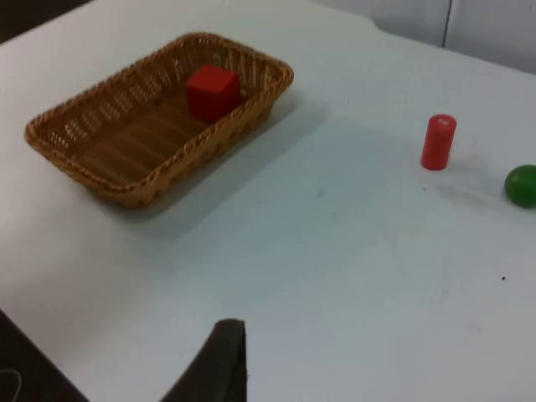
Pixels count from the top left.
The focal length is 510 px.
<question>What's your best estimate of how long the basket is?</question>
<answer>about 29.4cm</answer>
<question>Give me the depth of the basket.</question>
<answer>about 56.8cm</answer>
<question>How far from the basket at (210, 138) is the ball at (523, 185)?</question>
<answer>about 32.9cm</answer>
